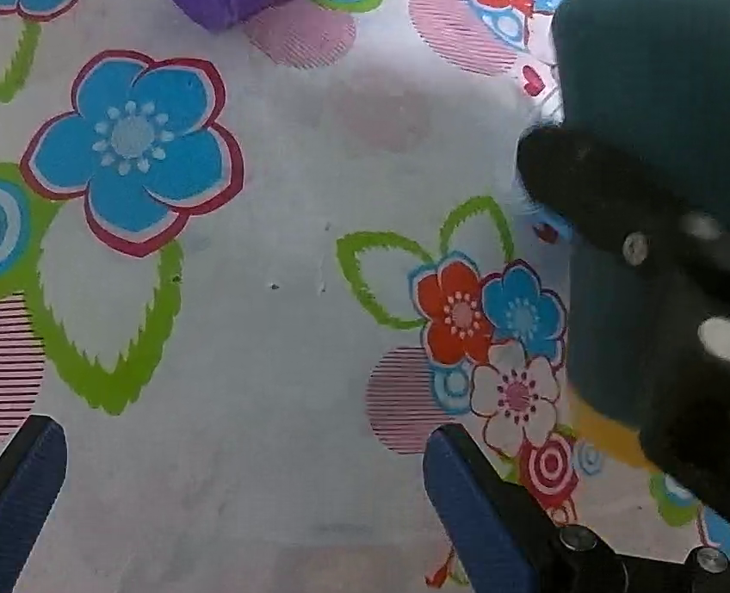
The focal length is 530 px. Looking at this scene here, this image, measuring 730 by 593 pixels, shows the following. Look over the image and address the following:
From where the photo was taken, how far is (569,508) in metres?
0.191

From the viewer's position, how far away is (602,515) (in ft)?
0.637

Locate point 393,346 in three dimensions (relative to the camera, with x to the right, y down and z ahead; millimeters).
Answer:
(11, 18, 189)

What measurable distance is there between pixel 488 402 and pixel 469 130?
11.7 cm

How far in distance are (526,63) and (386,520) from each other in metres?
0.228

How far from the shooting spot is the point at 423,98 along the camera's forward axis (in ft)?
0.742

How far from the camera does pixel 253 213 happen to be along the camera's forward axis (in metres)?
0.188

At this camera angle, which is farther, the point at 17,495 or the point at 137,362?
the point at 137,362

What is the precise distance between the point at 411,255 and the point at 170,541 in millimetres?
133

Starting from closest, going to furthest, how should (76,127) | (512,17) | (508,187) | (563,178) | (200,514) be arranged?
1. (563,178)
2. (200,514)
3. (76,127)
4. (508,187)
5. (512,17)

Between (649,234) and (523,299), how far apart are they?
0.129 m

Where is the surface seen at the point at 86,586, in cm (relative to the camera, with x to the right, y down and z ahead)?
(-8.5, 9.7, 13.6)

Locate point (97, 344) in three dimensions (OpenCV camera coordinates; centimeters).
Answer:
(-8.8, 1.7, 16.0)

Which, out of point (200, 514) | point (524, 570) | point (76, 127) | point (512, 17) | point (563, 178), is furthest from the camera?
point (512, 17)

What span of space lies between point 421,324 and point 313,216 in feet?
0.184

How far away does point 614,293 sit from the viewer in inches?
4.09

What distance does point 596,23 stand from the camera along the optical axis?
0.085 meters

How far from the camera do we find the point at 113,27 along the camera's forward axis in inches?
7.75

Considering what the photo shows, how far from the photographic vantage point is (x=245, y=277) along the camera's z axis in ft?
0.593

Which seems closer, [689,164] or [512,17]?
[689,164]

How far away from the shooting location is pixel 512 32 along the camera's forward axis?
260 millimetres

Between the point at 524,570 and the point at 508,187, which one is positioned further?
the point at 508,187
